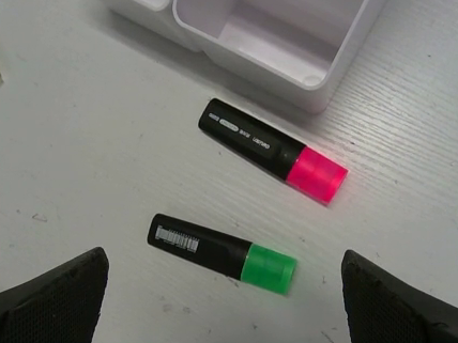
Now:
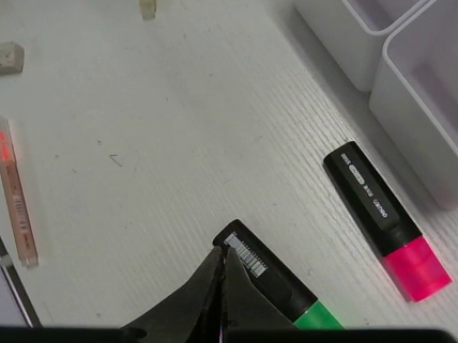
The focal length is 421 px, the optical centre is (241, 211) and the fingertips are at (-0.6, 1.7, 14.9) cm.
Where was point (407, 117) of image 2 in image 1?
[233, 59]
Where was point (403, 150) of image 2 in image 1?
[256, 83]
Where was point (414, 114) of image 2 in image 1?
[233, 56]
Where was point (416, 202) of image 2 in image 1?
[291, 119]
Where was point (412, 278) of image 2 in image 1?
[316, 185]
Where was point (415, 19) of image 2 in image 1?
out of view
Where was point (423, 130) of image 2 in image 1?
[248, 64]
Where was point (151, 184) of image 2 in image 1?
[77, 222]
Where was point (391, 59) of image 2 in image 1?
[186, 22]
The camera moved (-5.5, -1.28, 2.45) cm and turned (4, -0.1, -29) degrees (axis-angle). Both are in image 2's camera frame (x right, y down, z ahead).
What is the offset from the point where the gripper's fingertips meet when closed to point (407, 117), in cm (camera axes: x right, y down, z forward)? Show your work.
Match in image 1: (233, 59)
Lens distortion: small
Corrected for the turn = (233, 59) rotated by (-4, 0.1, 29) degrees = (300, 105)
Disparity in x = 300 - 407 = -107 px
Pixels from centre = 300 - 241 = 59 px
Depth = (focal length · move right - pixels from centre · move ahead) / disparity = (421 · (-5.5) - 59 · 2.45) / (-107) = (-2315.5 - 144.55) / (-107) = -2460.05 / (-107) = 23.0 cm
Right of the camera = (x - centre x) · depth / focal length = (407 - 241) · 23.0 / 421 = 9.1 cm
Down from the camera = (y - centre y) · depth / focal length = (117 - 211) · 23.0 / 421 = -5.1 cm
From the fingertips = (right, down, depth) - fingertips = (9.1, -5.1, 23.0) - (-0.6, 1.7, 14.9) = (9.7, -6.8, 8.1) cm
Is that point where the fingertips would close? no
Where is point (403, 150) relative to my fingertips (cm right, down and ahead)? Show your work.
Match in image 1: (256, 83)
Lens distortion: small
Corrected for the turn = (256, 83) rotated by (-4, 0.1, 29) degrees = (308, 136)
Disparity in x = 308 - 403 = -95 px
Pixels from centre = 308 - 241 = 67 px
Depth = (focal length · move right - pixels from centre · move ahead) / disparity = (421 · (-5.5) - 67 · 2.45) / (-95) = (-2315.5 - 164.15) / (-95) = -2479.65 / (-95) = 26.1 cm
Right of the camera ≈ 10.2 cm
Down from the camera ≈ -3.9 cm
From the fingertips = (right, down, depth) - fingertips = (10.2, -3.9, 26.1) - (-0.6, 1.7, 14.9) = (10.8, -5.6, 11.2) cm
Is that point where the fingertips would close? no
